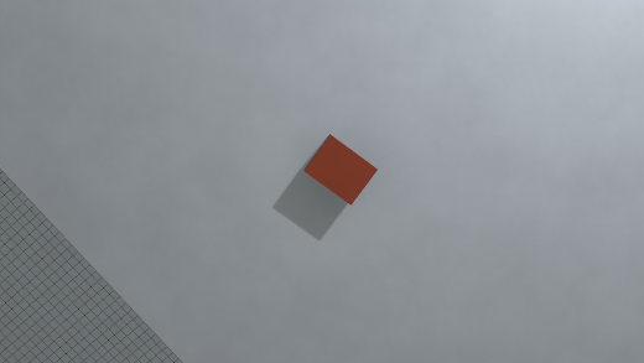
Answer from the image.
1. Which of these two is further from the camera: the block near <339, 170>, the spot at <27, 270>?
spot at <27, 270>
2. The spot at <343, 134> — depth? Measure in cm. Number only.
45.8
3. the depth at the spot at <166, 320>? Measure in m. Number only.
0.480
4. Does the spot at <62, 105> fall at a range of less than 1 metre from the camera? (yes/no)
Yes
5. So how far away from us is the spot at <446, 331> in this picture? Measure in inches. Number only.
19.1
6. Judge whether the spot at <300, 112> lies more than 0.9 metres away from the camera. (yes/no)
No
